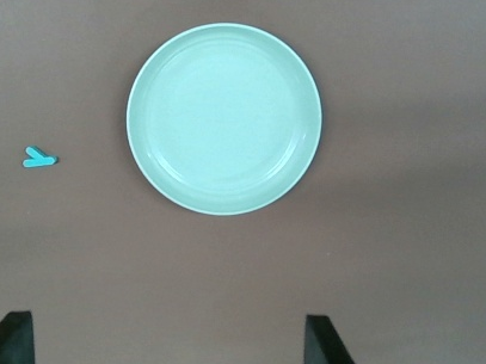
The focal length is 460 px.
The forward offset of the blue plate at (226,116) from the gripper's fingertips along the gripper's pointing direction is 335 mm.
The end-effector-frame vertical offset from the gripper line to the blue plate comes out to 64 mm up.
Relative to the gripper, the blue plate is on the right.
